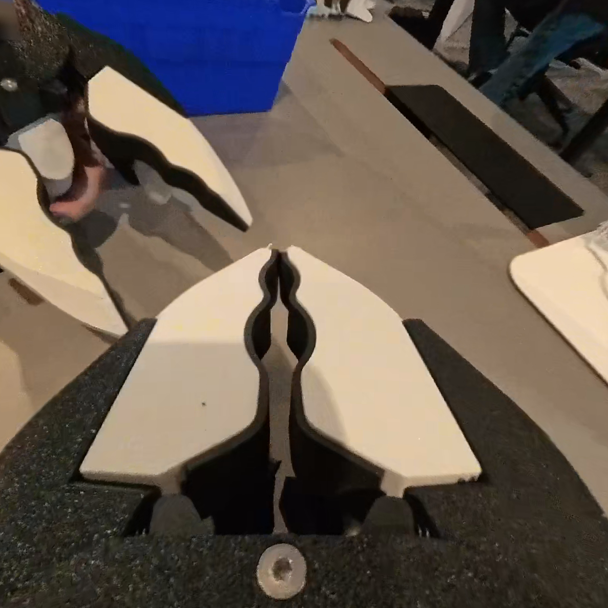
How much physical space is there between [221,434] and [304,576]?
0.026 metres

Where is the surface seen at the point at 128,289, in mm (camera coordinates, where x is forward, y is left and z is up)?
(244, 107, 9)

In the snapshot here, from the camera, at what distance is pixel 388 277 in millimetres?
312

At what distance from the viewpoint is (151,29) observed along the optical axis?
280 mm

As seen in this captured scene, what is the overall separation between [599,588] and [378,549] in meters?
0.027

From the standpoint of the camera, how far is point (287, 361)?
246mm

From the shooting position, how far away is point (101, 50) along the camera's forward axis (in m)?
0.173

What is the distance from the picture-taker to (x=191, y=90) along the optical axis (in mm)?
339

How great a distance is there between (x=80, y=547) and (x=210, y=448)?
2.1 cm

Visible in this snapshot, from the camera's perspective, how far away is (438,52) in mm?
2614

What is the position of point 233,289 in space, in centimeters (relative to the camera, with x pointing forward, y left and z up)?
(10.3, 1.8, 0.4)

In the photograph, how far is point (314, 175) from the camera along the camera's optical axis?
0.362m

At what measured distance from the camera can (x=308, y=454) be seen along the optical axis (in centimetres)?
7.2

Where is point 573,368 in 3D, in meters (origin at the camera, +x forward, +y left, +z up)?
(0.309, -0.192, -0.045)

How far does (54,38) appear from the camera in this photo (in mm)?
163

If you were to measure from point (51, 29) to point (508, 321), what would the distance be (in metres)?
0.327
